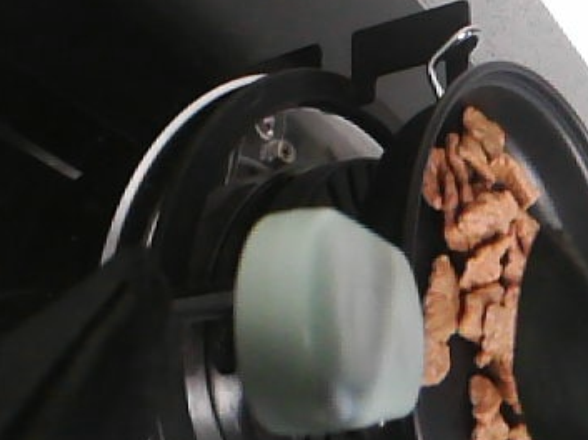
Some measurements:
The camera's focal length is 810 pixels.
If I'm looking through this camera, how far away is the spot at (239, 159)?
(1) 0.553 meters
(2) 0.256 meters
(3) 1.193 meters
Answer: 2
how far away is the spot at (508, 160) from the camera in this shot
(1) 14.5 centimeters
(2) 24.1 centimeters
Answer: 2
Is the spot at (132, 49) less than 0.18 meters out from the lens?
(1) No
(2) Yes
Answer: 1
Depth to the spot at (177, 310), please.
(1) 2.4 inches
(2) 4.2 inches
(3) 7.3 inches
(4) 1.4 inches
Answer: 3
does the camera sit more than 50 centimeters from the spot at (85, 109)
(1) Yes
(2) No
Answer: 2
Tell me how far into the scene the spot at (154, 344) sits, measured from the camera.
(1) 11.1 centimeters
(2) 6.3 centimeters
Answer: 1
